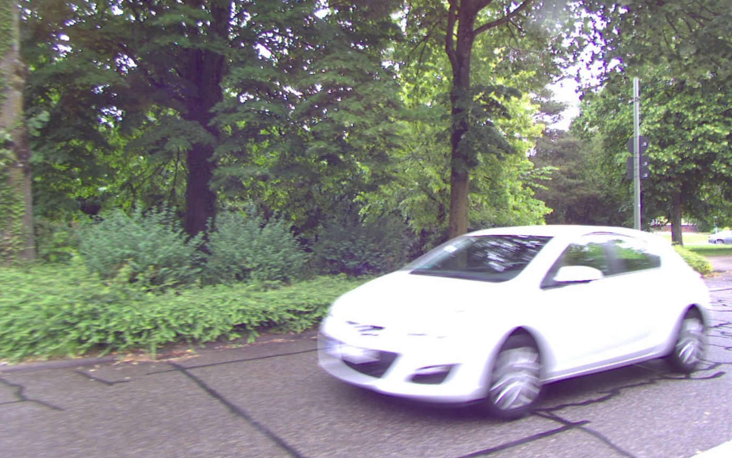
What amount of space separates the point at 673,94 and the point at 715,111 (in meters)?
6.51

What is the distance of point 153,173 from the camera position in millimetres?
17931

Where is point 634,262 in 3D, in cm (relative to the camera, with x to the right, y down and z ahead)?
(244, 29, 506)

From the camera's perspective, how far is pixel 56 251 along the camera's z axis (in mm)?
7925

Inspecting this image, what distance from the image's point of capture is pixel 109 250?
6.94 m

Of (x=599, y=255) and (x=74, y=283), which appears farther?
(x=74, y=283)

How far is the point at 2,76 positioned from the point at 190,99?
6.25 m

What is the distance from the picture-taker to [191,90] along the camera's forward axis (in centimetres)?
1076

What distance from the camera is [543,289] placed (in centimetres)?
464

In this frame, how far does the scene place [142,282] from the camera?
280 inches

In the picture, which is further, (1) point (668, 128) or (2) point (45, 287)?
(1) point (668, 128)

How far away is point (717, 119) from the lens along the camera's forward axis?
85.5 ft

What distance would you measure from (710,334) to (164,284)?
668 centimetres

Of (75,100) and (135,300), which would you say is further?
(75,100)

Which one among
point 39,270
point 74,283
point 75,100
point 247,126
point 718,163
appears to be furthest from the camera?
point 718,163

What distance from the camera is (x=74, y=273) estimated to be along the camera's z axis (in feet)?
20.0

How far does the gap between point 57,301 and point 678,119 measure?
1109 inches

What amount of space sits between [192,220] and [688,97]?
961 inches

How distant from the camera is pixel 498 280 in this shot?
193 inches

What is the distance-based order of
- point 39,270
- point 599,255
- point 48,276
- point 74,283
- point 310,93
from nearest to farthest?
point 599,255
point 74,283
point 48,276
point 39,270
point 310,93

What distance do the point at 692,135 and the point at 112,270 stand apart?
1073 inches

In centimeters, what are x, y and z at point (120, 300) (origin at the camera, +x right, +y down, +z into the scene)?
(-303, 85, 627)

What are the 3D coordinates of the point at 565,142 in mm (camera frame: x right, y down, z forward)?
(14428, -6084, 39798)
